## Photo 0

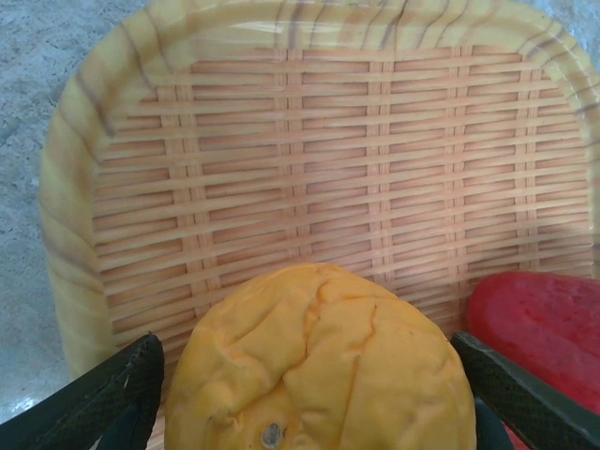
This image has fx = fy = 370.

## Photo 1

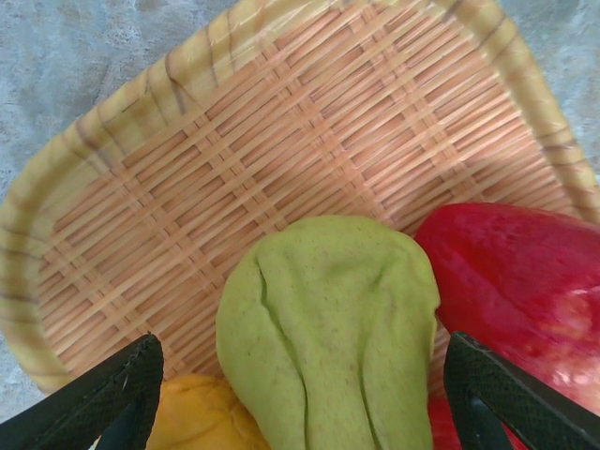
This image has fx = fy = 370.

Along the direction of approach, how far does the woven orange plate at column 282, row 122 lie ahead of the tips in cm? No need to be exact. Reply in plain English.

The forward distance from the fingertips along the tool axis to the woven orange plate at column 282, row 122 is 6 cm.

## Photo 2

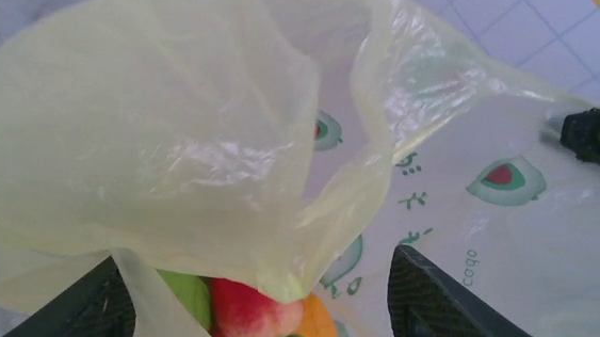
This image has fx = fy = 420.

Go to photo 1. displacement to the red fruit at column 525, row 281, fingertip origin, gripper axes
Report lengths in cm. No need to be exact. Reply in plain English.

Expressed in the hand's own frame, the displacement to the red fruit at column 525, row 281 is 6 cm right, 1 cm up and 1 cm forward.

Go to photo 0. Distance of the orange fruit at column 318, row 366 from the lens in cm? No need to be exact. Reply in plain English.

Measured from the camera, the orange fruit at column 318, row 366 is 7 cm away.

